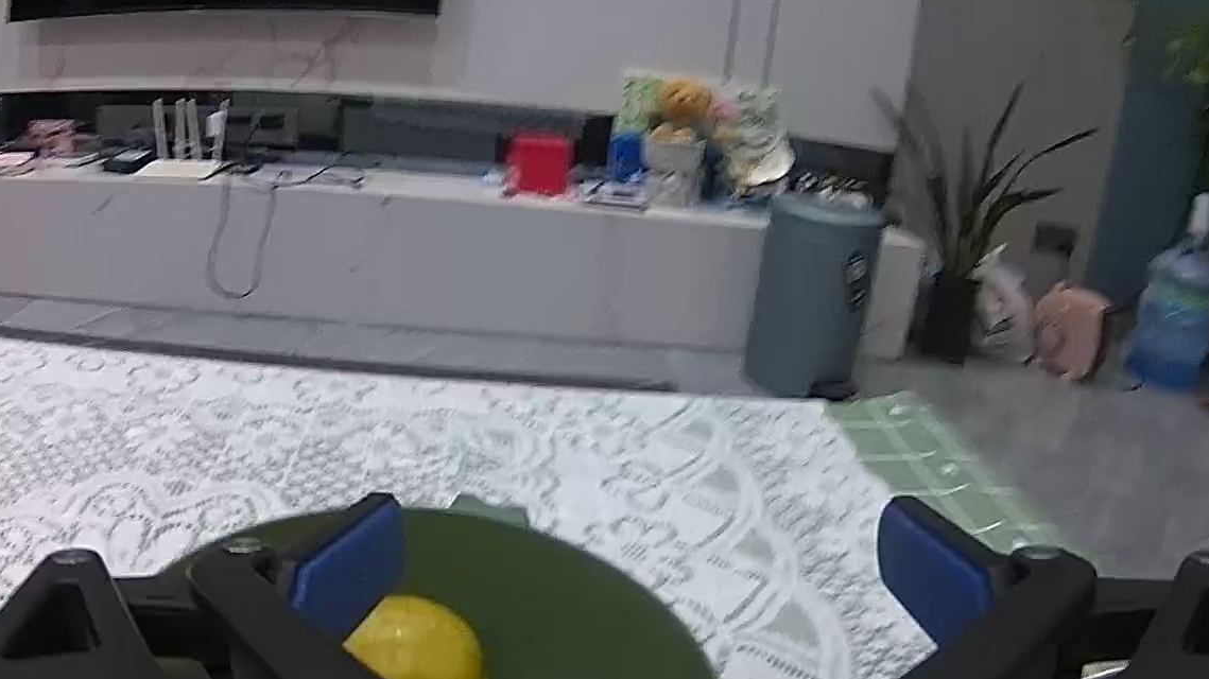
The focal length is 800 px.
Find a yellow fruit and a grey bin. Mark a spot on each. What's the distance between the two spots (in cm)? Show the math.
Yellow fruit: pixel (411, 641), depth ~ 25.1 cm
Grey bin: pixel (817, 248), depth ~ 157.6 cm
Difference in the image plane ~ 49.5 cm
Depth difference = 157.6 - 25.1 = 132.5 cm
Total distance = sqrt(difference in the image plane**2 + depth difference**2) = sqrt(49.5**2 + 132.5**2) = 141.4 cm
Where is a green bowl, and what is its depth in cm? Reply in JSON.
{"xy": [570, 627], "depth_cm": 28.2}
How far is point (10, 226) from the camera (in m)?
1.505
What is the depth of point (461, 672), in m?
0.252
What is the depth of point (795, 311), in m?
1.635
